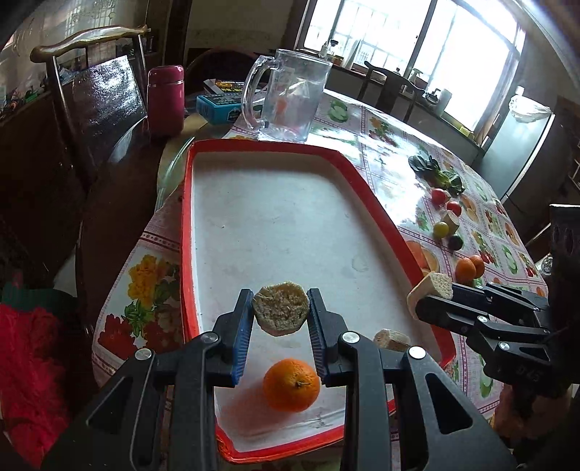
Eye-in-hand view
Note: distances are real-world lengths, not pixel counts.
distance from point (x=250, y=322) to point (x=441, y=314) is roughly 4.7 in
The range from the camera to point (x=177, y=120) is 13.1 in.
Seen from the camera, point (x=389, y=67) lies at a depth of 46.4 in.
The range from the camera to point (x=423, y=100) is 47.0 in.
The depth of point (x=225, y=131) minus the depth of point (x=285, y=154) comes out to 2.0 in.
Looking through the camera, point (x=441, y=314) is about 4.3 in away.
